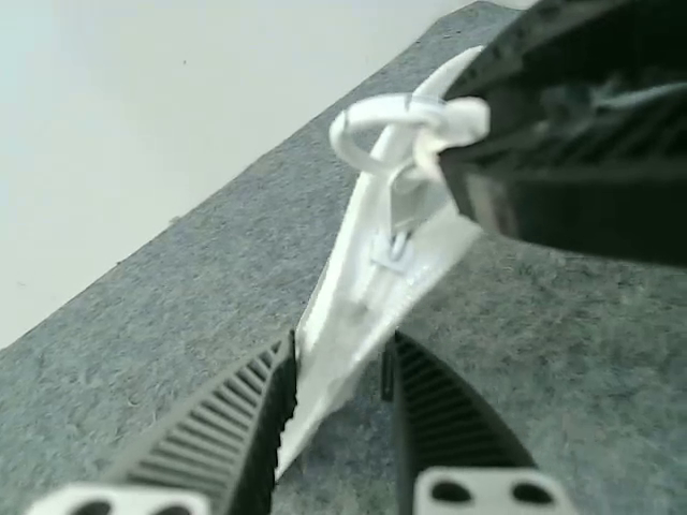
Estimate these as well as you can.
(1) between point <334, 215> and point <374, 422> which is further from camera
Solution: point <334, 215>
(2) Checking: how far is point <92, 313> from my camera right now in centimeters? A rough figure will do. Write numbers in words.
Solution: forty-three centimetres
(3) Compute the depth of point <217, 422> in camera coordinates. [centimeters] A rough figure will do. Write numbers in words.
Solution: nine centimetres
(4) Range to point <371, 481> in centimeters? A rough figure will do. Write numbers in words.
Solution: twenty-five centimetres
(5) What's the depth to point <244, 232> in centimeters? A rough figure will do. Write numbers in words.
Solution: forty-five centimetres
(6) Find the depth of point <235, 227>. [centimeters] A rough figure will do. Write numbers in words.
Solution: forty-five centimetres
(7) Could you tell me how far apart point <374, 422> and point <371, 481> really are in centimeters? A rough figure will do. Write numbers in words.
Solution: three centimetres
